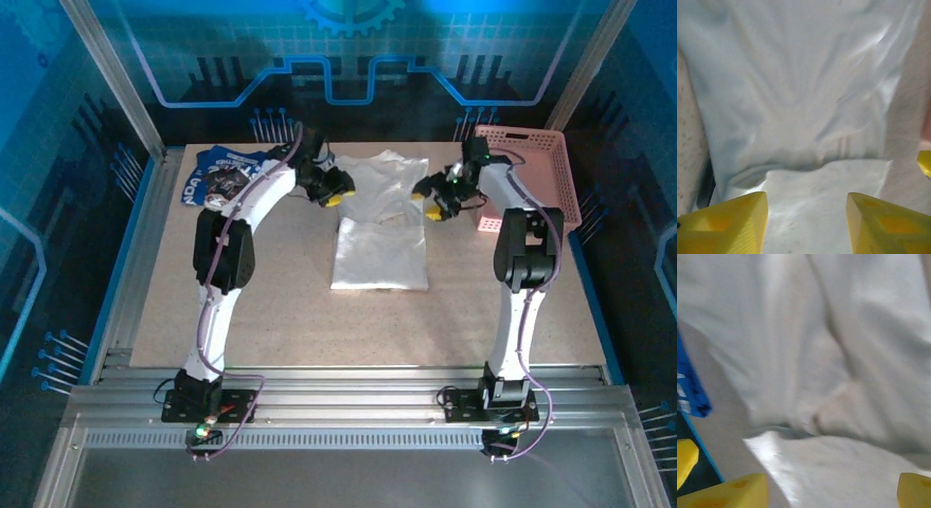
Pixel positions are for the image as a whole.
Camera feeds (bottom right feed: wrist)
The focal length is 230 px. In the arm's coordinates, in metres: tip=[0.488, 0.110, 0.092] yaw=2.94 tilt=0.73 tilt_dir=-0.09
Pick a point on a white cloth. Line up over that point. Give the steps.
White cloth: at (875, 343)
Where the gripper would land: (914, 406)
Offset right in the image ≈ -0.029 m
Offset up in the image ≈ 0.034 m
Image right, in the arm's axes = (cos(yaw), sin(yaw)) = (cos(2.94), sin(2.94)) = (-0.980, 0.200)
Image up, in the arm's axes = (-sin(yaw), cos(yaw)) = (-0.200, -0.980)
Move = offset right · image right + offset up · image up = -0.029 · (-0.980, 0.200) + 0.034 · (-0.200, -0.980) = (0.022, -0.039) m
New position = tip + move = (0.488, 0.110) + (0.022, -0.039) = (0.510, 0.071) m
Length of the move = √(0.022² + (-0.039)²) = 0.045 m
Lined up to begin with (within 0.02 m)? 0.045 ≥ 0.02, so no
